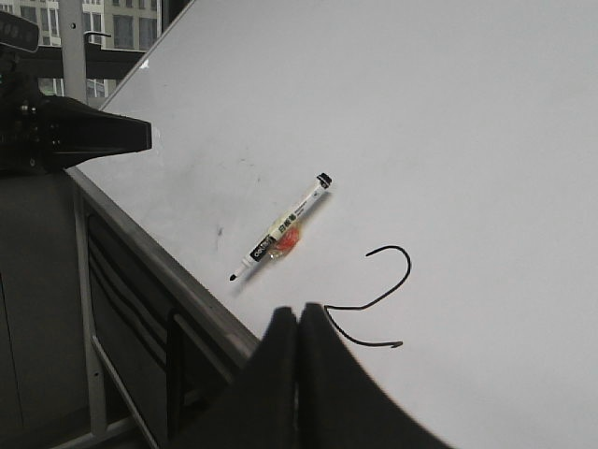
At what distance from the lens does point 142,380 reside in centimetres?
82.1

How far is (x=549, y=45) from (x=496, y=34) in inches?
2.20

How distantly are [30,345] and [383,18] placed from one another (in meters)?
1.073

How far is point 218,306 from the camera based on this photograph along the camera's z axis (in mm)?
456

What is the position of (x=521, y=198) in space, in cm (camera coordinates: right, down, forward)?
(16.1, -1.2, 33.8)

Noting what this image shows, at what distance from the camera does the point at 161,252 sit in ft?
1.817

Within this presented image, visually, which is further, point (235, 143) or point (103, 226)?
point (103, 226)

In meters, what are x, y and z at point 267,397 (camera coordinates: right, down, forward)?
(-0.006, 0.029, 0.073)

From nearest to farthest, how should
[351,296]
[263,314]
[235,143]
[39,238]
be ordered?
[351,296] → [263,314] → [235,143] → [39,238]

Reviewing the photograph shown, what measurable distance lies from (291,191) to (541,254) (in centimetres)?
24.9

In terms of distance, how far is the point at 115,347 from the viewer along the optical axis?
37.04 inches

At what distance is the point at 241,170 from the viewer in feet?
1.805

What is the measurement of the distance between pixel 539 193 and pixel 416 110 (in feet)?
0.496

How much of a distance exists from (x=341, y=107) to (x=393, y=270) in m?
0.218

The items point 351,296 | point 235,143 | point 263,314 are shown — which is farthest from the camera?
point 235,143

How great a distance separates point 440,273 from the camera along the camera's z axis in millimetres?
344

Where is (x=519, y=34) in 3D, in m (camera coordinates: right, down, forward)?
(0.196, -0.164, 0.419)

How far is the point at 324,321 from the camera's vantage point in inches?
3.94

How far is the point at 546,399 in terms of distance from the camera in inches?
10.56

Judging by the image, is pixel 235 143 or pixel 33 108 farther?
pixel 235 143

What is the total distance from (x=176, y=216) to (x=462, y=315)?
0.379 metres

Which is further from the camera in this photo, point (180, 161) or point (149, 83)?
point (149, 83)

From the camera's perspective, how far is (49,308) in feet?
3.544
